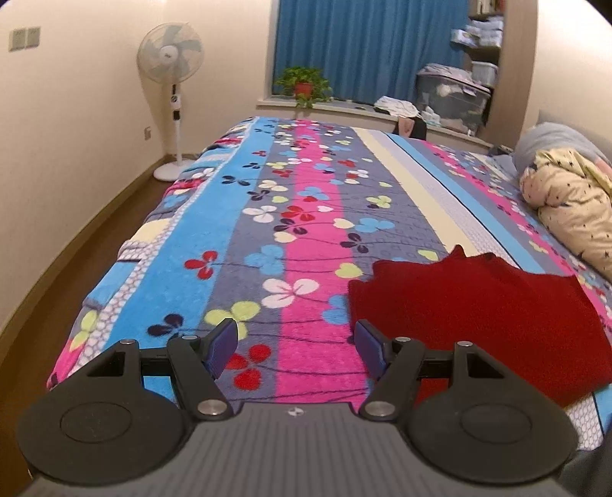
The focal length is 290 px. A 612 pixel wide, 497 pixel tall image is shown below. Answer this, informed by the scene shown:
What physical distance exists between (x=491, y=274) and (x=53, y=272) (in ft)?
5.141

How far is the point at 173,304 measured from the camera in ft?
1.111

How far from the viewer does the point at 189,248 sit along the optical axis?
1.440 feet

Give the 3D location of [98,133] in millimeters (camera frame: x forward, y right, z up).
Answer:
(1160, -1081, 660)

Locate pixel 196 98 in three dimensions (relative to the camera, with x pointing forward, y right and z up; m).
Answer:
(1.726, -0.727, 1.124)

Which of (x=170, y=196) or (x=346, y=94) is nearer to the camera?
(x=170, y=196)

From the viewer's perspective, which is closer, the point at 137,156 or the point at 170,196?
the point at 170,196

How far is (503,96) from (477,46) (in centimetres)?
62.1

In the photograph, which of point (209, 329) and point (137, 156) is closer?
point (209, 329)

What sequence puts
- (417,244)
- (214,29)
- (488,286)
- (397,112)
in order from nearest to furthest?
(488,286)
(417,244)
(214,29)
(397,112)

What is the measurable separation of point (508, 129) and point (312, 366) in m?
2.631

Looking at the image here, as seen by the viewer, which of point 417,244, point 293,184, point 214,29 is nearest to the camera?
point 417,244

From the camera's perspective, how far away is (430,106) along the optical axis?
1.984 meters

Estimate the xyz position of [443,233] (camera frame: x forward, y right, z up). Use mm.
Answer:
(585, 331, 51)

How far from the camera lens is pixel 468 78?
1.743m

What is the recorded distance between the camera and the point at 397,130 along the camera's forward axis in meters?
1.906

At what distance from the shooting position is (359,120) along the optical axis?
192.2 cm

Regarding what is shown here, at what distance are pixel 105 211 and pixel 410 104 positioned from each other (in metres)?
2.303

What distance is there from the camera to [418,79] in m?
2.134

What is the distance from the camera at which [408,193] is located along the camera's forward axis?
2.489ft

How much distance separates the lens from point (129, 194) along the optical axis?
1578 millimetres

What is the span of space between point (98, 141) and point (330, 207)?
1.381 m

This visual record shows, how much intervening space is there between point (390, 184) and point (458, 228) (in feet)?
0.842
